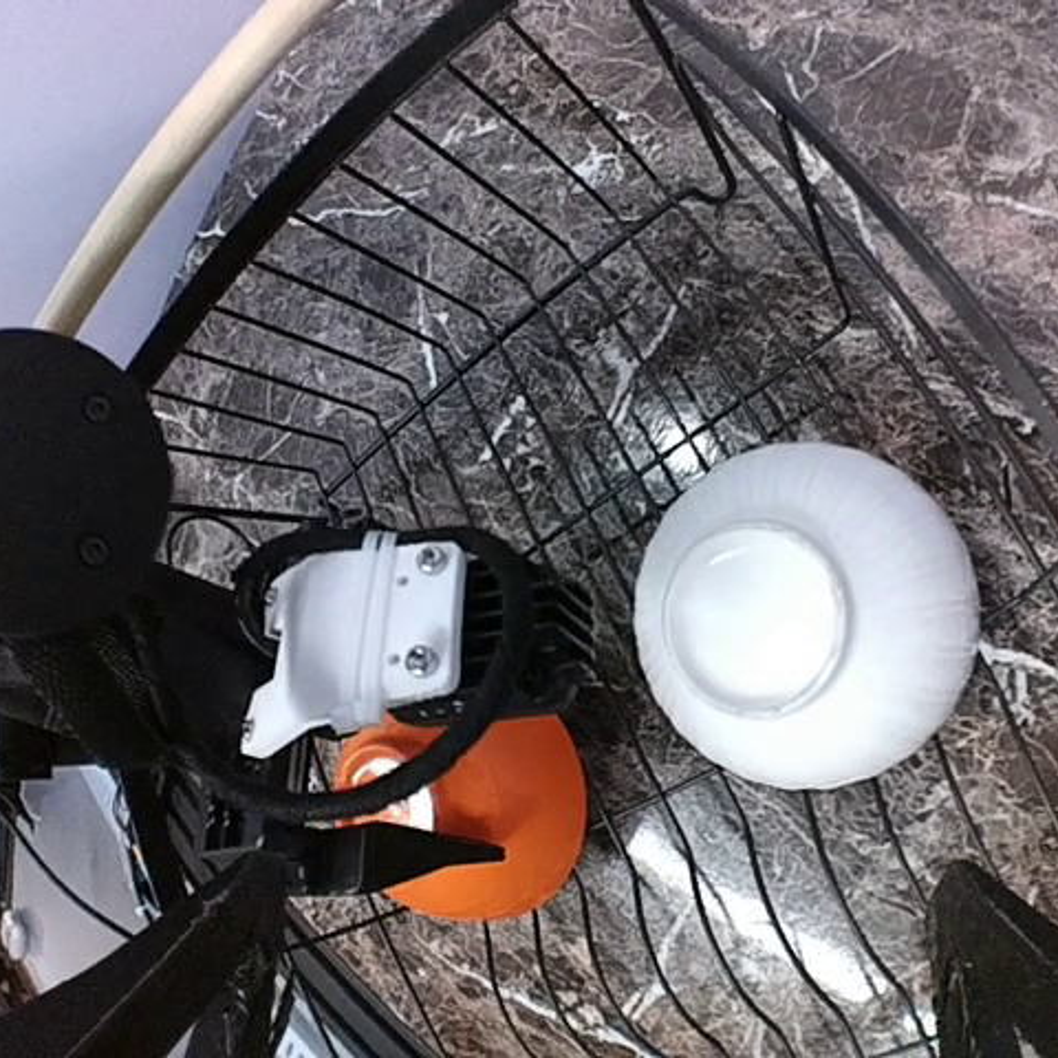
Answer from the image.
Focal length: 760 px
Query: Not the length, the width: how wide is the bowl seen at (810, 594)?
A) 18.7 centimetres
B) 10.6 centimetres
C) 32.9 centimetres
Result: B
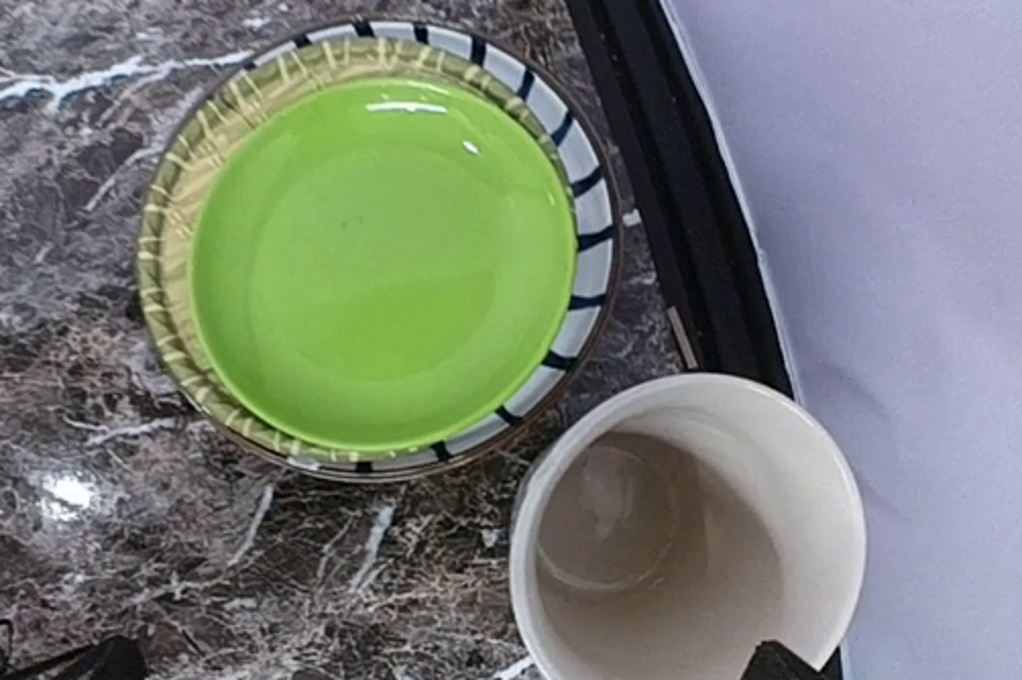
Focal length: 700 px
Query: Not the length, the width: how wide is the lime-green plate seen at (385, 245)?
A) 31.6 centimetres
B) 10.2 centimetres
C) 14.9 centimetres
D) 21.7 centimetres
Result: C
